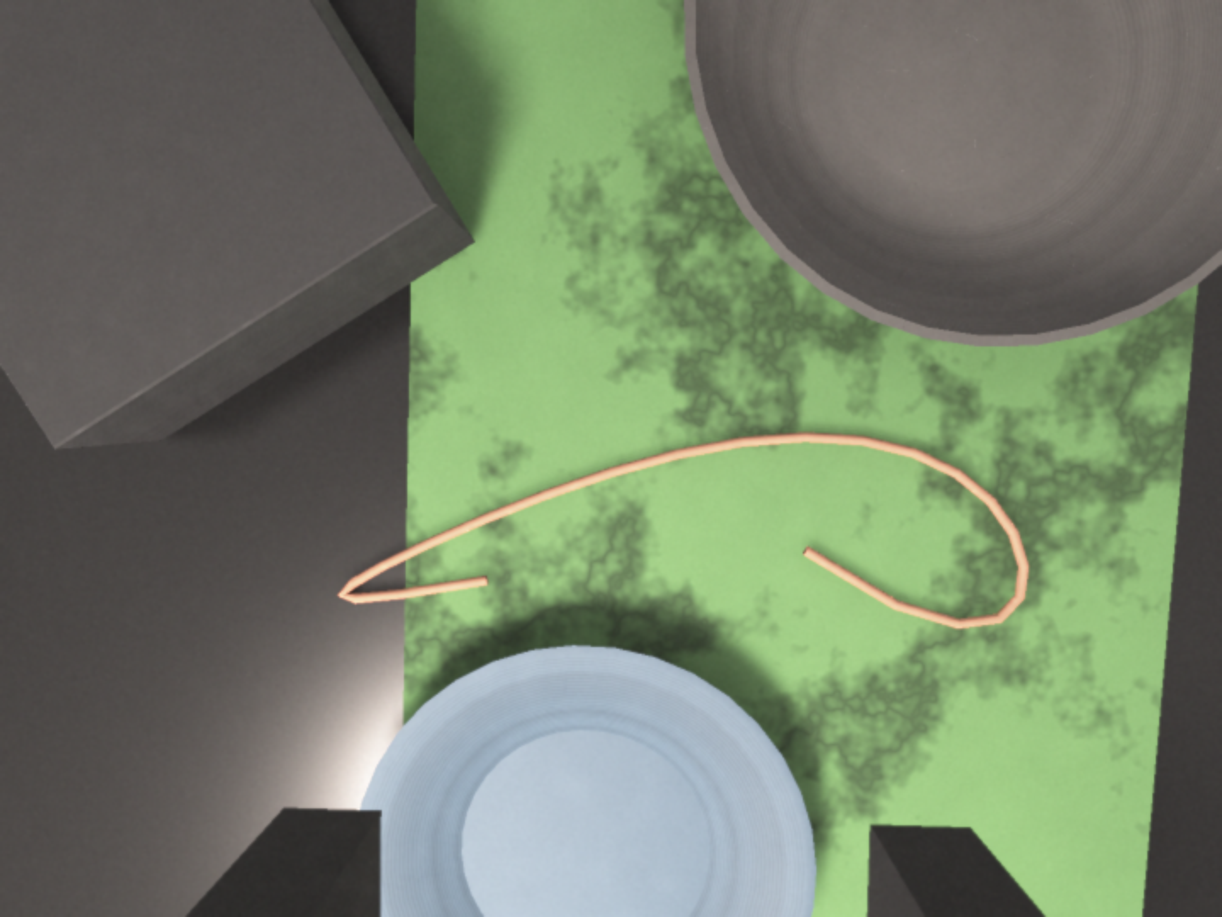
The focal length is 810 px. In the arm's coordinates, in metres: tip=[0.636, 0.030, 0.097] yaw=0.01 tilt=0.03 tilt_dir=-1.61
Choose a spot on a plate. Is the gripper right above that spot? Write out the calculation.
Plate: pixel (589, 797)
Spot straight below the gripper: (629, 558)
Error right in the picture ≈ -0.012 m
Error up in the picture ≈ -0.080 m
Picture right, in the arm's axes = (cos(yaw), sin(yaw)) = (cos(0.01), sin(0.01)) = (1.000, 0.010)
Picture up, in the arm's axes = (-sin(yaw), cos(yaw)) = (-0.010, 1.000)
Move = error right · picture right + error up · picture up = -0.012 · (1.000, 0.010) + (-0.080) · (-0.010, 1.000) = (-0.011, -0.080) m
New position = tip + move = (0.636, 0.030) + (-0.011, -0.080) = (0.625, -0.050) m
Distance to move = √((-0.011)² + (-0.080)²) = 0.081 m
Lined up (within 0.02 m)? 0.081 ≥ 0.02, so no
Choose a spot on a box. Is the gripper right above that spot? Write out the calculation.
Box: pixel (192, 204)
Spot straight below the gripper: (629, 558)
Error right in the picture ≈ -0.115 m
Error up in the picture ≈ 0.099 m
Picture right, in the arm's axes = (cos(yaw), sin(yaw)) = (cos(0.01), sin(0.01)) = (1.000, 0.010)
Picture up, in the arm's axes = (-sin(yaw), cos(yaw)) = (-0.010, 1.000)
Move = error right · picture right + error up · picture up = -0.115 · (1.000, 0.010) + 0.099 · (-0.010, 1.000) = (-0.116, 0.098) m
New position = tip + move = (0.636, 0.030) + (-0.116, 0.098) = (0.520, 0.128) m
Distance to move = √((-0.116)² + 0.098²) = 0.152 m
Lined up (within 0.02 m)? 0.152 ≥ 0.02, so no
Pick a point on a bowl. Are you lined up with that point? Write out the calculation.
Bowl: pixel (971, 153)
Spot straight below the gripper: (629, 558)
Error right in the picture ≈ 0.102 m
Error up in the picture ≈ 0.129 m
Picture right, in the arm's axes = (cos(yaw), sin(yaw)) = (cos(0.01), sin(0.01)) = (1.000, 0.010)
Picture up, in the arm's axes = (-sin(yaw), cos(yaw)) = (-0.010, 1.000)
Move = error right · picture right + error up · picture up = 0.102 · (1.000, 0.010) + 0.129 · (-0.010, 1.000) = (0.101, 0.130) m
New position = tip + move = (0.636, 0.030) + (0.101, 0.130) = (0.737, 0.160) m
Distance to move = √(0.101² + 0.130²) = 0.165 m
Lined up (within 0.02 m)? 0.165 ≥ 0.02, so no
